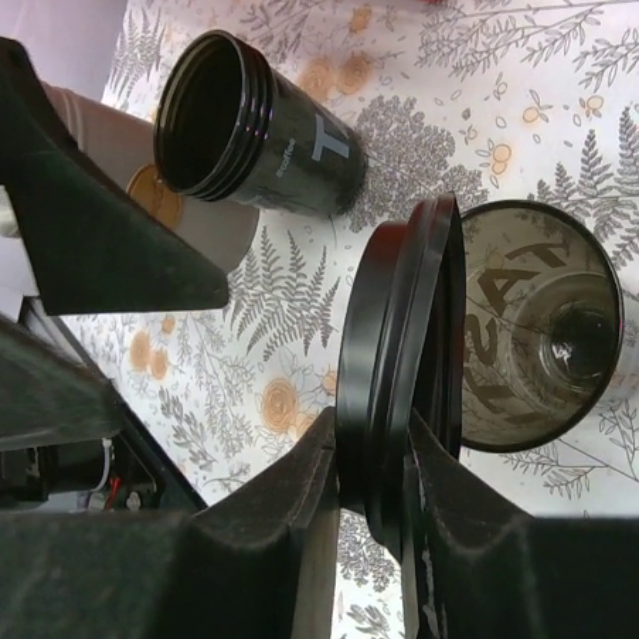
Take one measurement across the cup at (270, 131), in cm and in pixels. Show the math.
Actual size ~ 12.8 cm
Edges: (160, 100), (364, 159)
Size in the image = sqrt((364 - 160)**2 + (159 - 100)**2) = 212 px
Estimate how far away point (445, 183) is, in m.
0.327
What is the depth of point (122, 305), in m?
0.214
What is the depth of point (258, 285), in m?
0.432
